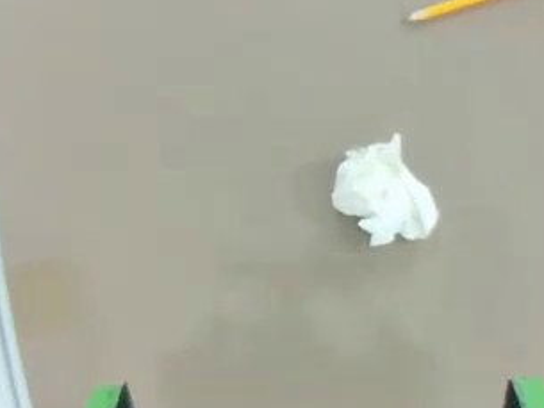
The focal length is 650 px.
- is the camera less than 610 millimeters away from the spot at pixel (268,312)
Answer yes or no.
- yes
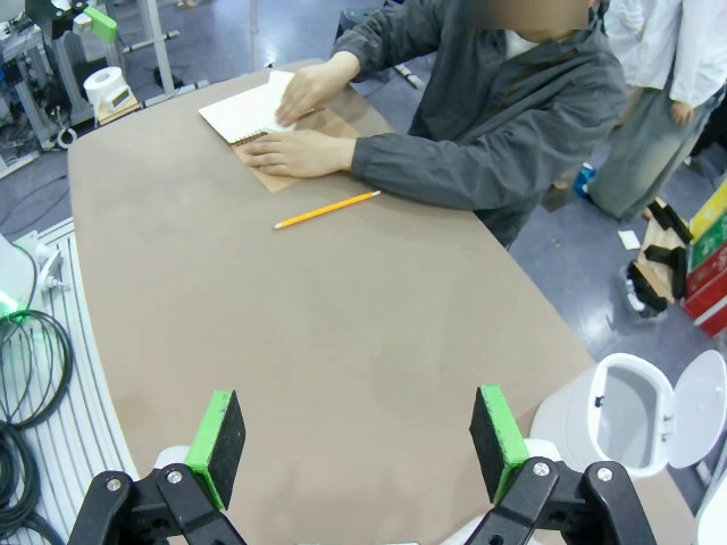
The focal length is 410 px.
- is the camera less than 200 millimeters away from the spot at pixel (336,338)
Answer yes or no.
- no
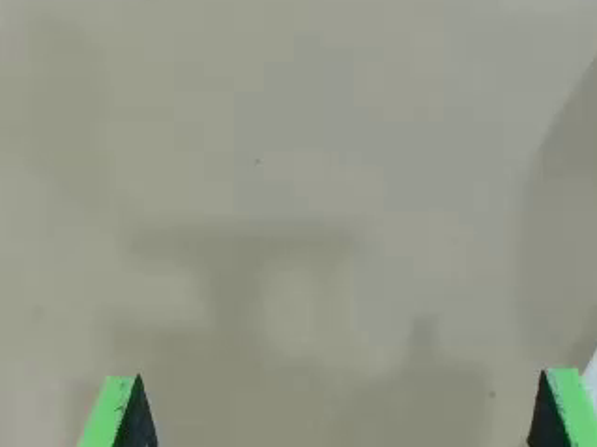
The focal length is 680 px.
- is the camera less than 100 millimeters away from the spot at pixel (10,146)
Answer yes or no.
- no
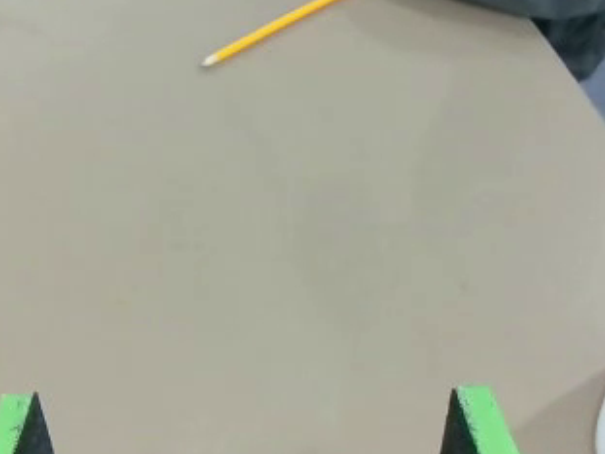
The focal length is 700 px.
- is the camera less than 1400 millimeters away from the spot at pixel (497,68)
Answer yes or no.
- yes
